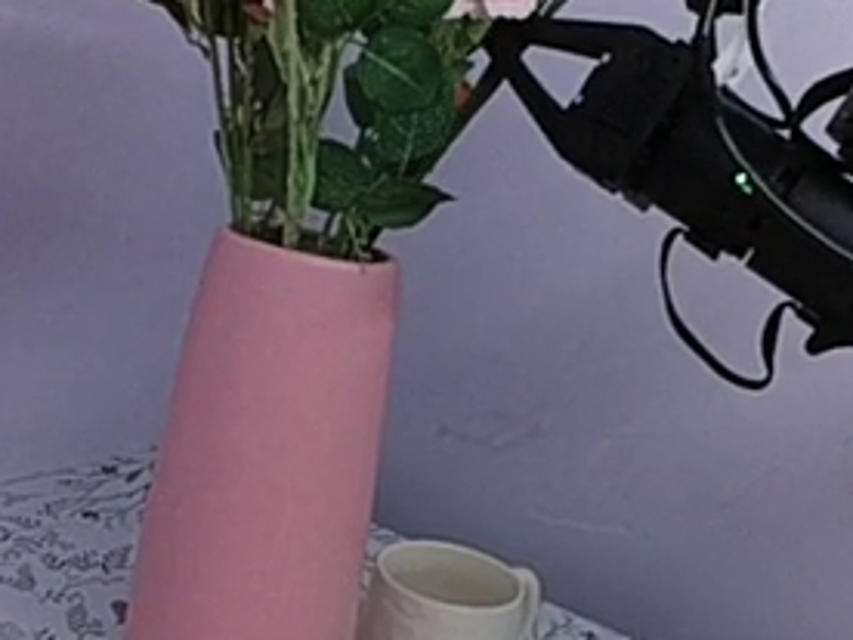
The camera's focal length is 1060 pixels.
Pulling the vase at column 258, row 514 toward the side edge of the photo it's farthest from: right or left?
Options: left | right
right
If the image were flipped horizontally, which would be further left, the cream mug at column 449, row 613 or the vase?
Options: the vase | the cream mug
the cream mug
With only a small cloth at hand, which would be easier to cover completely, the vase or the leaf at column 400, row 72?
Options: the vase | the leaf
the leaf
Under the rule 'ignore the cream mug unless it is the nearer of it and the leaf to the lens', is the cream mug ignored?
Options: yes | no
yes
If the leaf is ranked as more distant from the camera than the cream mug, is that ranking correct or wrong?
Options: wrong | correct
wrong
